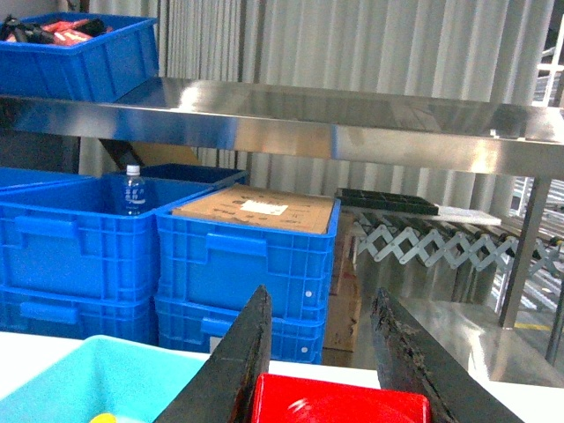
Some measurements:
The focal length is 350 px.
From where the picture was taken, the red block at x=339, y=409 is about 2.7 in away.
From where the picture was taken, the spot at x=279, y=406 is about 2.9 in away.
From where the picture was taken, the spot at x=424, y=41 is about 74.4 in away.
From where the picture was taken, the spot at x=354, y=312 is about 40.4 in away.
